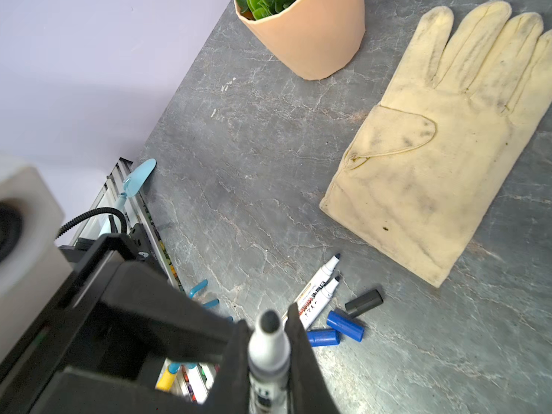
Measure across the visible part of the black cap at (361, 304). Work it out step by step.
Actual span ≈ 3.5 cm
Edges: (347, 312), (380, 294)
Span in pixels = √((380 - 347)² + (312 - 294)²) = 38 px
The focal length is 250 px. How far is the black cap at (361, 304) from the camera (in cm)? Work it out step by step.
Depth = focal length × actual span / span in pixels = 250 × 3.5 / 38 = 23.0 cm
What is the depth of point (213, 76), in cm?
49.8
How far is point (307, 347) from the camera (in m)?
0.076
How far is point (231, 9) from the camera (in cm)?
52.5
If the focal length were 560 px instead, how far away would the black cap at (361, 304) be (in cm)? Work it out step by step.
Depth = focal length × actual span / span in pixels = 560 × 3.5 / 38 = 51.6 cm
